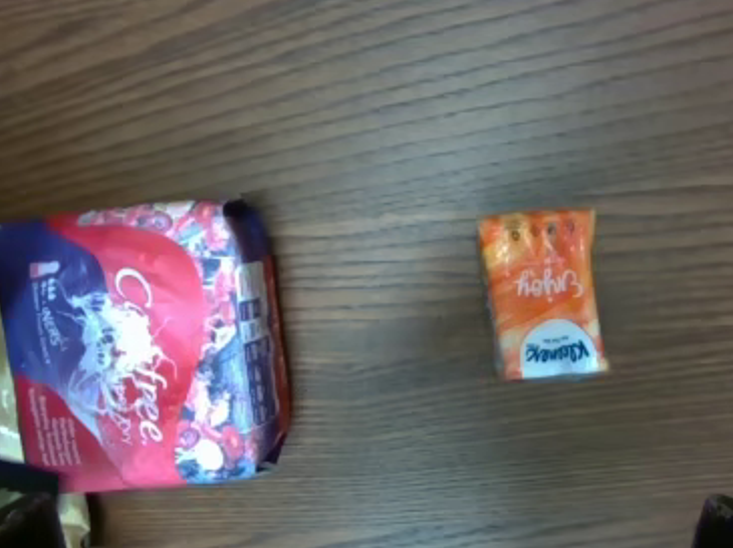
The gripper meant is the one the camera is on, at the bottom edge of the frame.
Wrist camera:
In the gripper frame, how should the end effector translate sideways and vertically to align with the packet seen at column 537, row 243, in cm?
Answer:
7.1 cm right, then 2.9 cm down
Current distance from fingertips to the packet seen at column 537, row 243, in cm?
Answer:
21.4 cm
